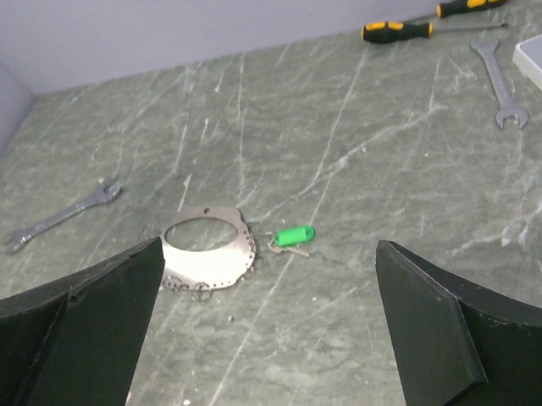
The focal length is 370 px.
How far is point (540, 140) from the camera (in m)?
0.41
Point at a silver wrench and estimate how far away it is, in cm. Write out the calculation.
Position in the image: (107, 192)
Edges: (10, 245), (119, 183)
Apparent span = √((119 − 10)² + (245 − 183)²) = 125 px
Physical span ≈ 21.3 cm
Distance from the camera = focal length × physical span ÷ apparent span = 370 × 21.3 ÷ 125 = 63.0 cm
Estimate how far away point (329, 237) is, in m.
0.43
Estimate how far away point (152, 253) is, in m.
0.14
